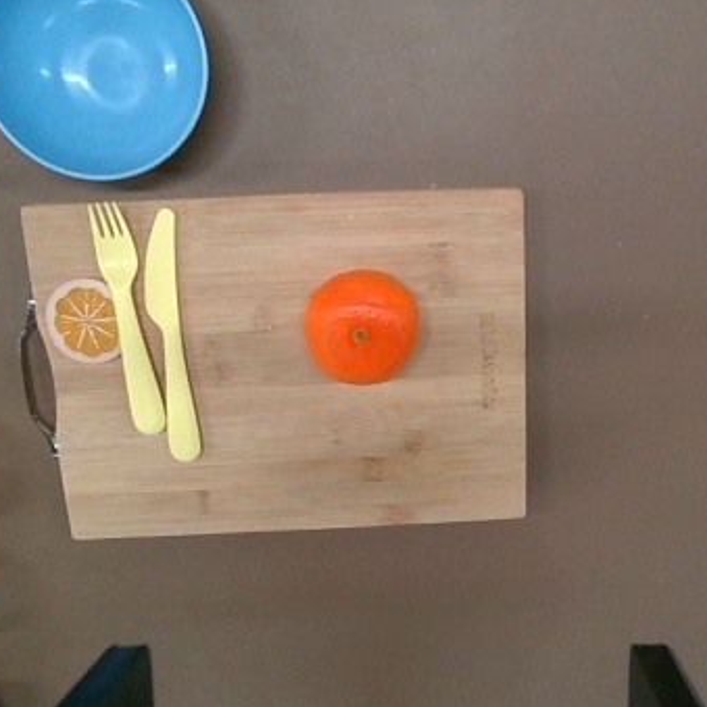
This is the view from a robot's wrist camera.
the orange @ [361, 326] approach depth from the jaw tips = 34 cm
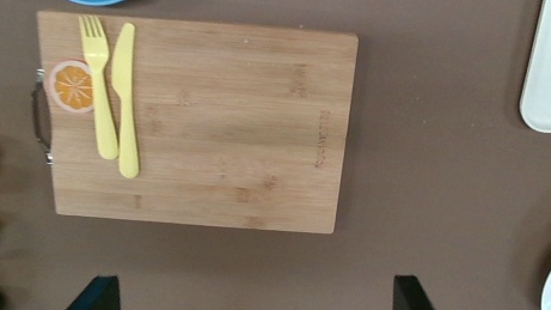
the orange @ [69, 87] approach depth from the jaw tips = 33 cm
